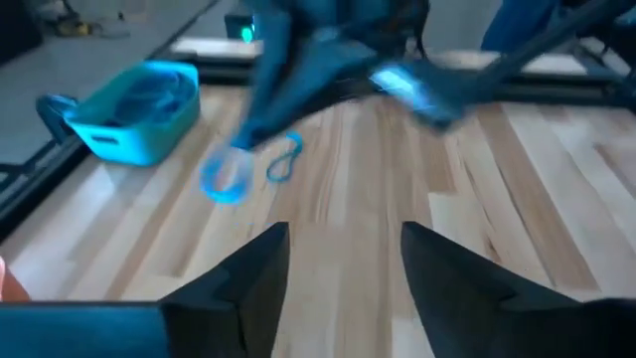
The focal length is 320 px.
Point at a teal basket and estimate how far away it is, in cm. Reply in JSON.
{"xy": [137, 144], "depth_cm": 34.7}
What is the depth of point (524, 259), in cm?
28.9
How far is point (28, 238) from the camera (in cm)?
30.5
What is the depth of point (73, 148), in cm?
37.8
